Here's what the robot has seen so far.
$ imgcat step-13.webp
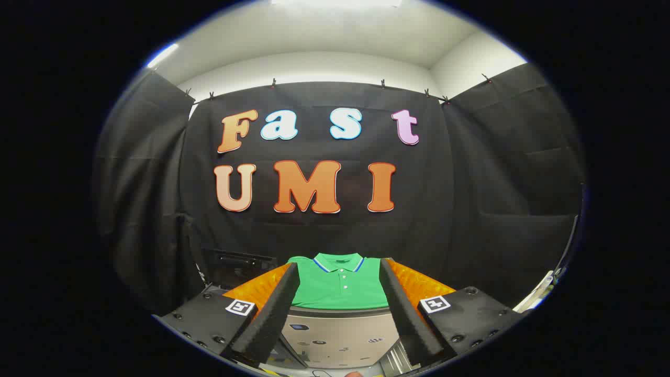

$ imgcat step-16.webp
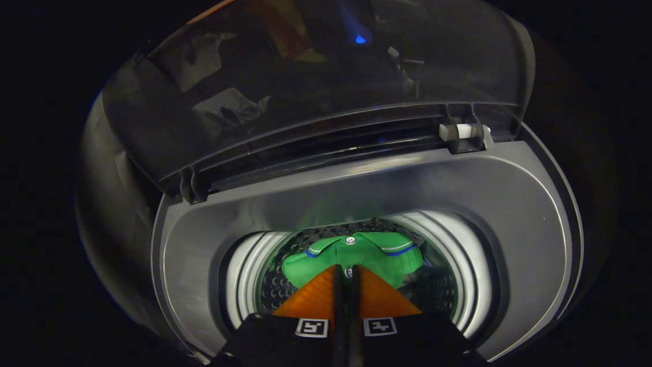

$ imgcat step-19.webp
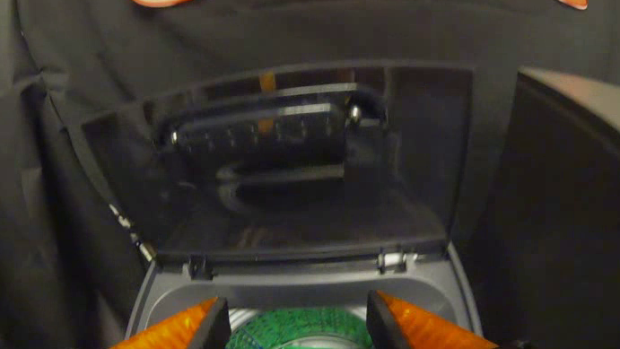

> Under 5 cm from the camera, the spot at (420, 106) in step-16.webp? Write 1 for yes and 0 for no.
0
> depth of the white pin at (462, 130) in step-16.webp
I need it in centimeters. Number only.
9.2
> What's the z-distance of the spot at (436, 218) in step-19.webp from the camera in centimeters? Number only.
26.7
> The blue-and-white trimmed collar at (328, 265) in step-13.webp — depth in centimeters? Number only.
52.4
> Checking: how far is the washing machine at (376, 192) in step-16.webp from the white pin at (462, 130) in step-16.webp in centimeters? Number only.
7.4
